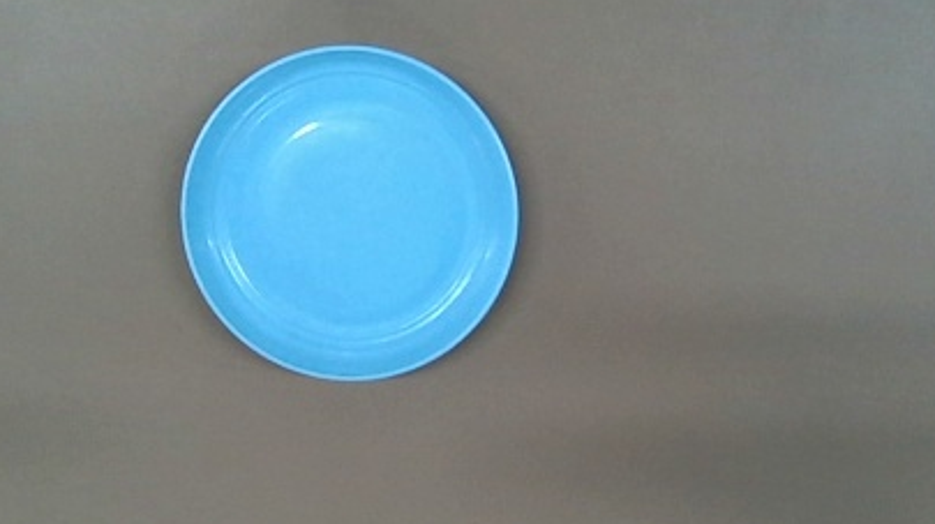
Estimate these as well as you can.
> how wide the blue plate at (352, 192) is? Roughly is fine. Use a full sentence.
The width across the blue plate at (352, 192) works out to 198 mm.
